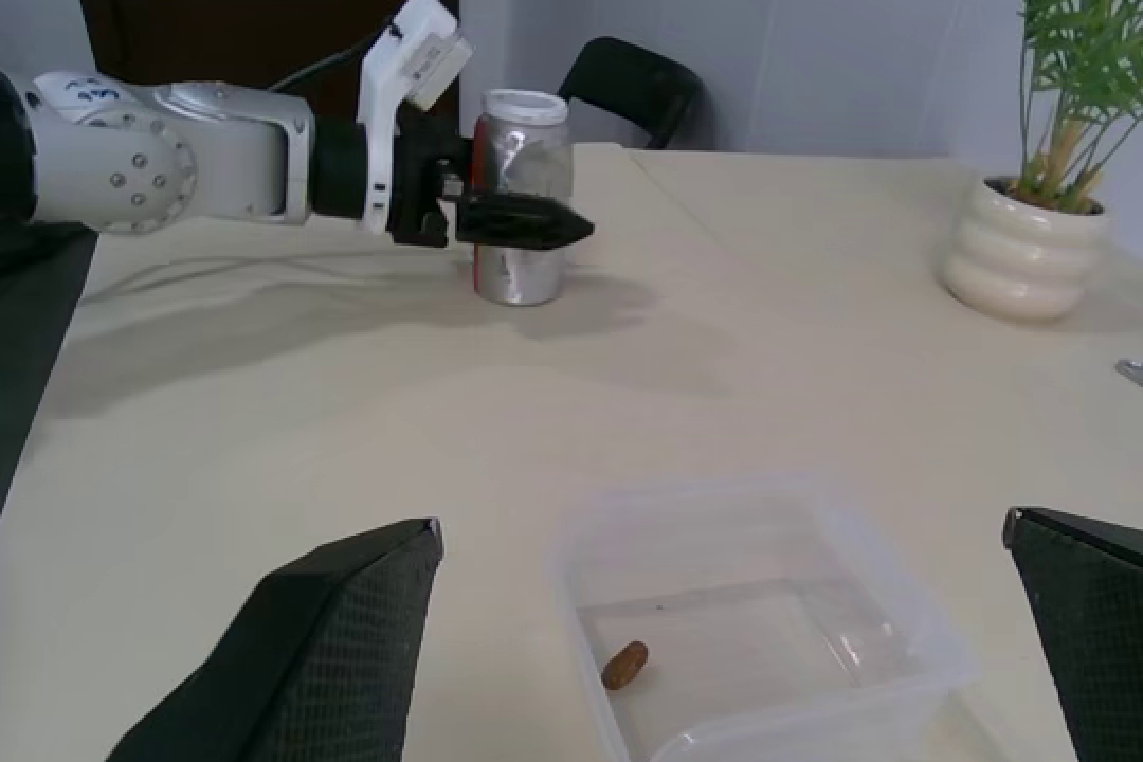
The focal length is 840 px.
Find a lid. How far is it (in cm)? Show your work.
Location: (515, 106)
Edges: (484, 104), (569, 111)
Span in the image = √((569 - 484)² + (111 - 104)²) = 85 px
Physical span ≈ 4.4 cm
Depth = focal length × physical span / span in the image = 840 × 4.4 / 85 = 43.5 cm
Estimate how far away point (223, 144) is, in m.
0.382
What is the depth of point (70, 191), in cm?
34.8
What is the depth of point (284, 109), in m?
0.399
